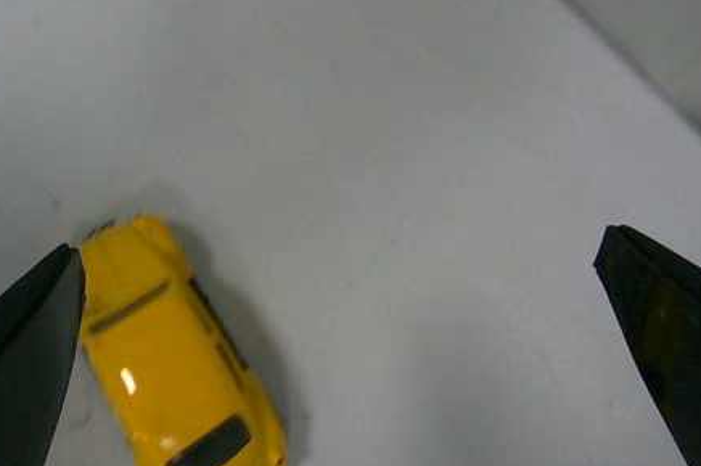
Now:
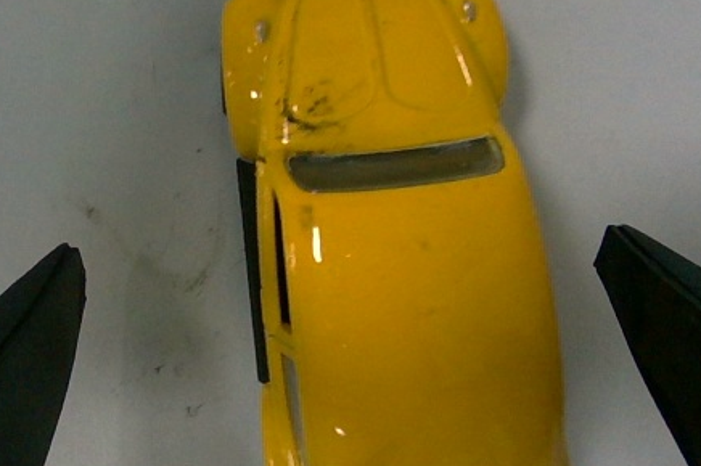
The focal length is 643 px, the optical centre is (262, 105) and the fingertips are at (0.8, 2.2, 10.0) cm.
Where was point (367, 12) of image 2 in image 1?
[105, 255]
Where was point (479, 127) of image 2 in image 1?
[164, 277]
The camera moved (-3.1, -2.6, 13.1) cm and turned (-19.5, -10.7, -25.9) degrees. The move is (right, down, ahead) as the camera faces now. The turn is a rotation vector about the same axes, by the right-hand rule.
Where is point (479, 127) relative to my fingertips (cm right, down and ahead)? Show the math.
In image 1: (164, 277)
Lens distortion: small
Corrected for the turn = (164, 277) rotated by (19.5, 10.7, 25.9) degrees = (268, 29)
Parallax in x = 268 - 479 = -211 px
Pixels from centre = 268 - 262 = 6 px
Depth = (focal length * move right - pixels from centre * move ahead) / parallax = (643 * (-3.1) - 6 * 13.1) / (-211) = (-1993.3 - 78.6) / (-211) = -2071.9 / (-211) = 9.8 cm
Right of the camera = (x - centre x) * depth / focal length = (479 - 262) * 9.8 / 643 = 3.3 cm
Down from the camera = (y - centre y) * depth / focal length = (127 - 105) * 9.8 / 643 = 0.3 cm
Offset = (right, down, depth) - fingertips = (3.3, 0.3, 9.8) - (0.8, 2.2, 10.0) = (2.5, -1.9, -0.2) cm
Between the fingers? no
